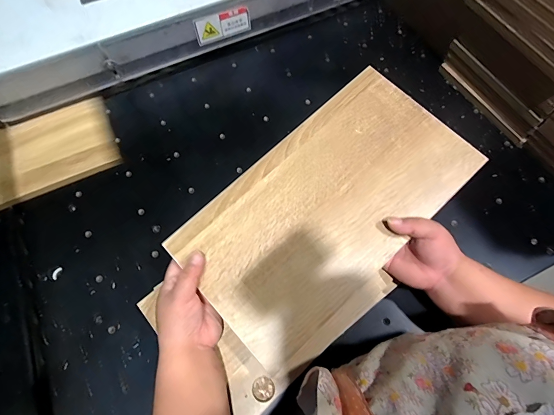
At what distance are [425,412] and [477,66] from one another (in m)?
0.536

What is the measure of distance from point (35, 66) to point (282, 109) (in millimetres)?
396

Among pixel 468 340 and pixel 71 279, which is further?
pixel 71 279

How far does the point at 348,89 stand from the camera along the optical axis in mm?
444

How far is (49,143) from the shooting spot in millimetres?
558

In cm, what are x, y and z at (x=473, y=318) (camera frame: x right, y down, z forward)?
(21.9, 12.4, 36.8)

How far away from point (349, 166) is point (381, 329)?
0.216 metres

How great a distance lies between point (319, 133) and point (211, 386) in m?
0.320

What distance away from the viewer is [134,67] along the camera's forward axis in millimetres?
576

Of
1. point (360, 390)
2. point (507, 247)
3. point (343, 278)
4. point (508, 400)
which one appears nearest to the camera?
point (508, 400)

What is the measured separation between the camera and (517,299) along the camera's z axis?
348mm

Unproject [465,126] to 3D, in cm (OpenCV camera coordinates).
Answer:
(32.0, -13.8, 55.9)

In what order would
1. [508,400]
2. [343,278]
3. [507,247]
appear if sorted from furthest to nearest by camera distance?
[507,247]
[343,278]
[508,400]

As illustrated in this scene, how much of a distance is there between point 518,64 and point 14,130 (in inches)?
31.71

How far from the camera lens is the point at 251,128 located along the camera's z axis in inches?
22.49

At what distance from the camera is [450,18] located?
1.797ft

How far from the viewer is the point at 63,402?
412 millimetres

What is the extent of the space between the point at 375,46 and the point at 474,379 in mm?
603

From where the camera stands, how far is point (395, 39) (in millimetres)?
646

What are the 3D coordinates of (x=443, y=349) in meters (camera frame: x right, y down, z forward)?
(0.131, 0.112, 0.259)

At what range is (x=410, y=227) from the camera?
1.219ft

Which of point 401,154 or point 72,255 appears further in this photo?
point 72,255

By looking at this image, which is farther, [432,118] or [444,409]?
[432,118]
